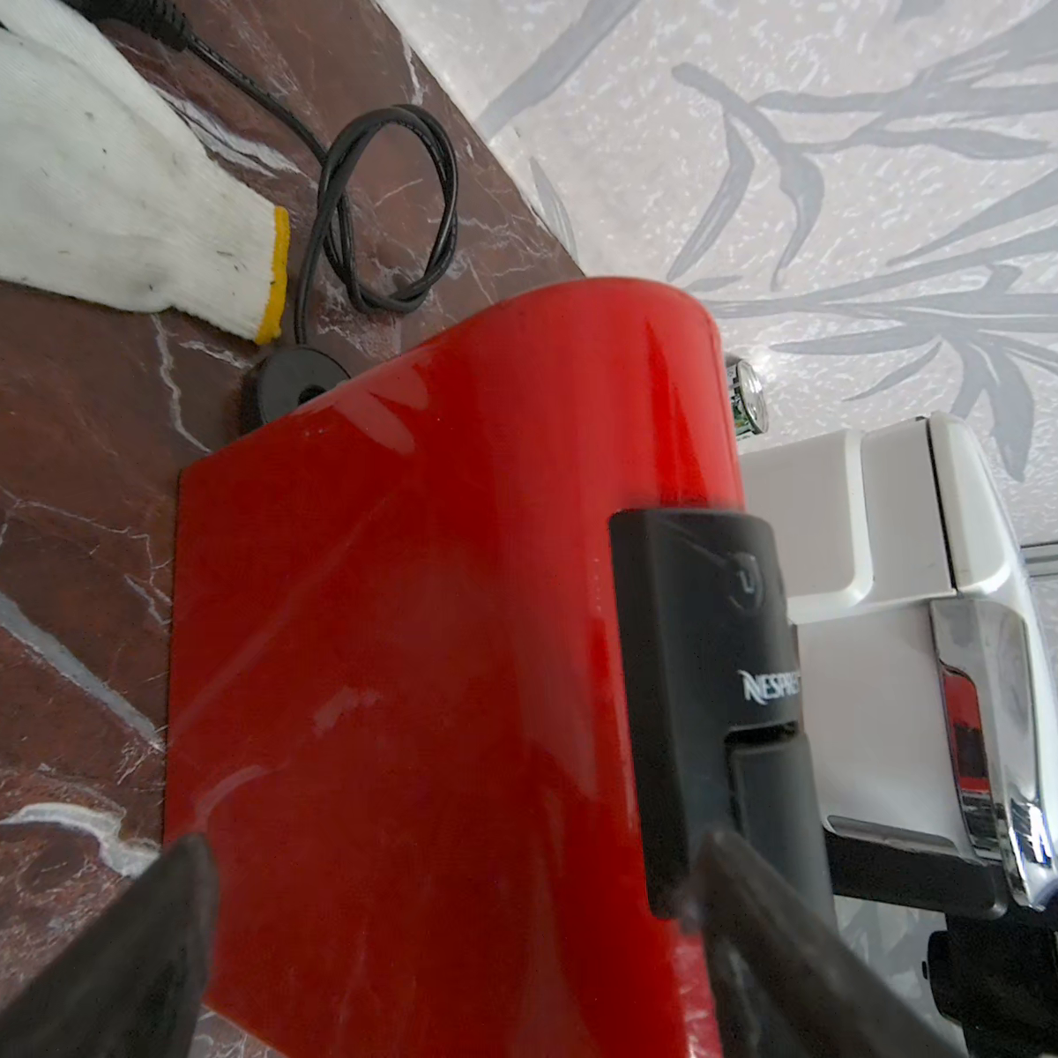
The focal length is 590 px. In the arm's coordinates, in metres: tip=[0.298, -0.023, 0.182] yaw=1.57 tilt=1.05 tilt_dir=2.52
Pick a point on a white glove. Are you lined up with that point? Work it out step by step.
White glove: pixel (10, 160)
Going straight down, the gripper lands at: (115, 793)
Gap right in the image ≈ -0.072 m
Gap up in the image ≈ 0.205 m
Image right, in the arm's axes = (cos(yaw), sin(yaw)) = (cos(1.57), sin(1.57)) = (0.001, 1.000)
Image up, in the arm's axes = (-sin(yaw), cos(yaw)) = (-1.000, 0.001)
Move = gap right · image right + gap up · image up = -0.072 · (0.001, 1.000) + 0.205 · (-1.000, 0.001) = (-0.205, -0.072) m
Goal = tip + move = (0.298, -0.023) + (-0.205, -0.072) = (0.093, -0.095) m
Distance to move = √((-0.205)² + (-0.072)²) = 0.217 m
Lined up (within 0.02 m)? 0.217 ≥ 0.02, so no
